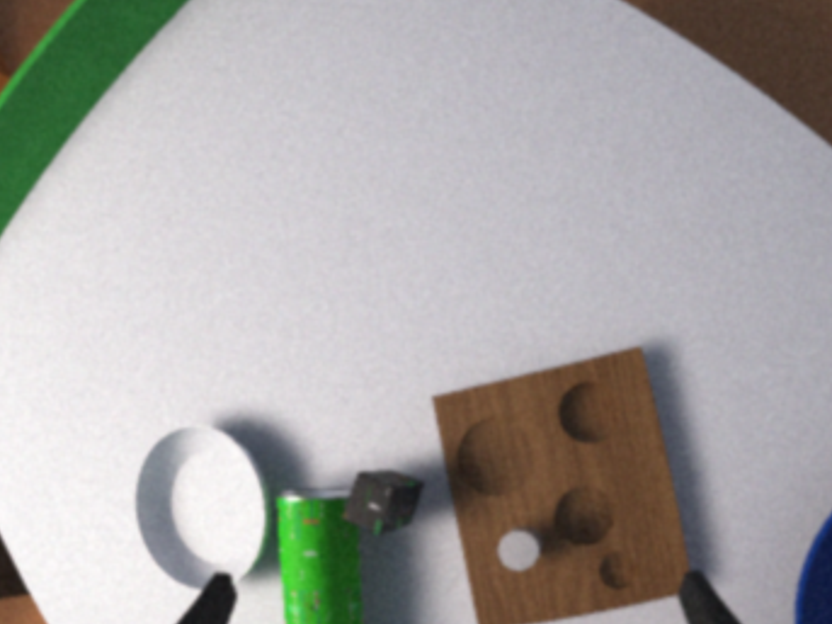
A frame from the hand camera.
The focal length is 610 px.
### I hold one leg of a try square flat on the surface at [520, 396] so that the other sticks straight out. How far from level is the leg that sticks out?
About 90°.

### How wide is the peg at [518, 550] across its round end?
About 23 millimetres.

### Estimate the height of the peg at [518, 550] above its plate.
About 27 millimetres.

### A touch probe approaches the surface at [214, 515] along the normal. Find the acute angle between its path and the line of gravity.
About 0°.

